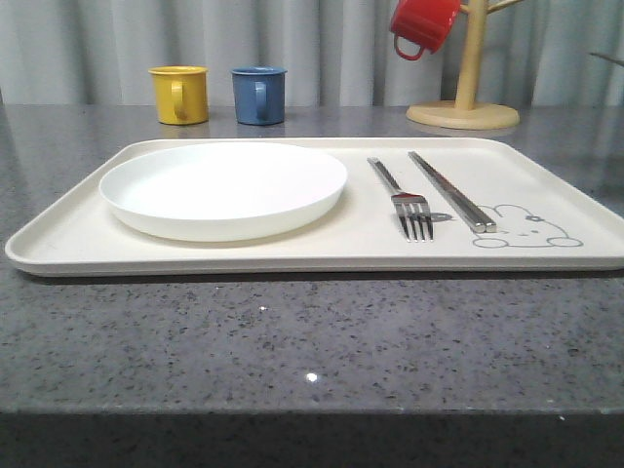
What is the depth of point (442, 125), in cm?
62.2
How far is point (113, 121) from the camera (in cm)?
85.4
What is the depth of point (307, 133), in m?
0.790
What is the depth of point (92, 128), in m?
0.820
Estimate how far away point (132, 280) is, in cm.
26.7
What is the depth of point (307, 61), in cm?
74.6
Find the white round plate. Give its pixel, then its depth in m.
(139, 191), 0.387 m
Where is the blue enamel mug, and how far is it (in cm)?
(258, 90), 60.3 cm
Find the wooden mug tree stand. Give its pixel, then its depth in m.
(461, 113), 0.662 m
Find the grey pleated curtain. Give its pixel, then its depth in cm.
(53, 52), 74.2 cm
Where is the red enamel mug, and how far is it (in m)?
(417, 26), 0.608 m
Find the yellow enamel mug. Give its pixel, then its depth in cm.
(180, 94), 60.4 cm
